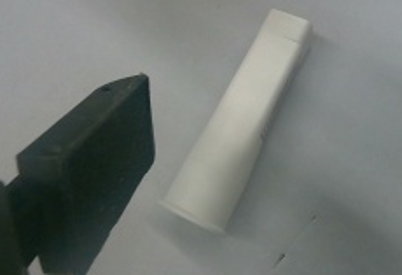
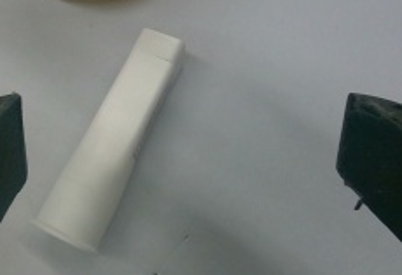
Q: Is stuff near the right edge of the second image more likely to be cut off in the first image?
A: Yes.
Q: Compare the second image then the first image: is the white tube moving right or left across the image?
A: Right.
